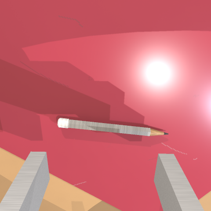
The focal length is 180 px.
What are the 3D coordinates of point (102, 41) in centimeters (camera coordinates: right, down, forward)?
(-0.2, -4.3, 12.3)

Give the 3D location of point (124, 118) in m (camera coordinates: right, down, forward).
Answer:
(0.016, 0.010, 0.147)

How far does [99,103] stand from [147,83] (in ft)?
0.129

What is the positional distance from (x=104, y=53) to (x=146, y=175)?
0.385ft

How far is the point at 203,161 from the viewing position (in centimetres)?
16.6

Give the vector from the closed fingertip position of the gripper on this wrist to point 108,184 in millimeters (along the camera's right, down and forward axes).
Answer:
(5, 36, 55)

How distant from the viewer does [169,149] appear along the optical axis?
16.0 cm

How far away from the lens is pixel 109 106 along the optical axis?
0.143m

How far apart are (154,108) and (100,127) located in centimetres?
4.4

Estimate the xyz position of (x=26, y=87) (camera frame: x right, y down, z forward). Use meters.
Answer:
(-0.059, -0.013, 0.135)

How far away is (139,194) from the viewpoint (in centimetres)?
18.2

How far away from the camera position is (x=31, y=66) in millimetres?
129

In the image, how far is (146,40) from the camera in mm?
123

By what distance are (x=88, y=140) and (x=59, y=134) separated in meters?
0.025

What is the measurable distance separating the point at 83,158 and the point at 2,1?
13.0 cm

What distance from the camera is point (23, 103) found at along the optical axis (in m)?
0.140

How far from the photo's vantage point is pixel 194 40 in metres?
0.124

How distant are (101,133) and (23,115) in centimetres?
6.4

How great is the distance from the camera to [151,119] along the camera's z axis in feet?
0.485
